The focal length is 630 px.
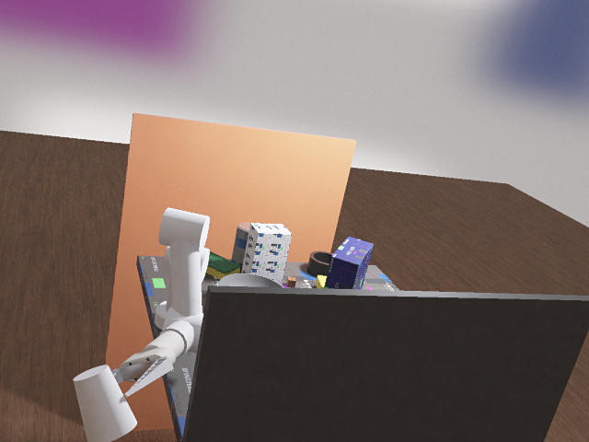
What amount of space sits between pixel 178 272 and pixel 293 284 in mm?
534

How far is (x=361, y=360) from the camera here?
1.06m

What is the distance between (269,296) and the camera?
951mm

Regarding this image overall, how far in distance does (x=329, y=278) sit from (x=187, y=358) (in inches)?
14.05

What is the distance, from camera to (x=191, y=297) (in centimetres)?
121.5

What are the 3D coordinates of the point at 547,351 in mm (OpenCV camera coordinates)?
(477, 246, 1198)

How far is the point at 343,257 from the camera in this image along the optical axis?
55.66 inches

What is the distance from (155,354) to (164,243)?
279 millimetres

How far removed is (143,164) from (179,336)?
3.109 ft

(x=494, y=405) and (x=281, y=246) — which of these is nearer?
(x=494, y=405)

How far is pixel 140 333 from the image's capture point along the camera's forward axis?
219.5cm

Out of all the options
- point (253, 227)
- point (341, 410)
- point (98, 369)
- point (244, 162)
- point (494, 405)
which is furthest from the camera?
point (244, 162)

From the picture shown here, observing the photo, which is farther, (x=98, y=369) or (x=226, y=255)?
(x=226, y=255)

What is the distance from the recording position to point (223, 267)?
1.68m

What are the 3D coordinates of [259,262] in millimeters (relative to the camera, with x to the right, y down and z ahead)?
(-90, 109, 1649)

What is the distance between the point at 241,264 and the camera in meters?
1.73

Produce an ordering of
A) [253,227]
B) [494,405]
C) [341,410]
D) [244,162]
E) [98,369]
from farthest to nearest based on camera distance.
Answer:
1. [244,162]
2. [253,227]
3. [494,405]
4. [341,410]
5. [98,369]

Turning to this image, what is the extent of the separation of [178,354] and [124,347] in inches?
45.39

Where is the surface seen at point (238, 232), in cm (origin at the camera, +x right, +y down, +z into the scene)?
(-15.0, 3.1, 171.3)

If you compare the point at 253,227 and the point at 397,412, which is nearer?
the point at 397,412

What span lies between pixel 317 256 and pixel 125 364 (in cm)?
88.4

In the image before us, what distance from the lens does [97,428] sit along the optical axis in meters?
0.89

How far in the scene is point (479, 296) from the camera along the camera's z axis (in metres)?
1.09
